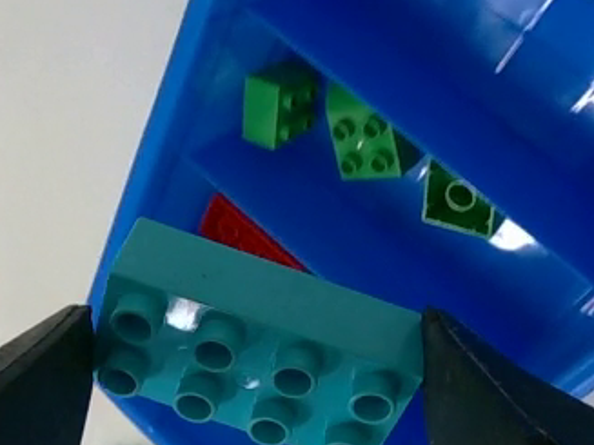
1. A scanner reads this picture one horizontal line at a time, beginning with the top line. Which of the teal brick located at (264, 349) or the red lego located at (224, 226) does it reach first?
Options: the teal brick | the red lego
the red lego
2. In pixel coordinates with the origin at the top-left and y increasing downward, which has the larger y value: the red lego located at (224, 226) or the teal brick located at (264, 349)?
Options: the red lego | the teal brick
the teal brick
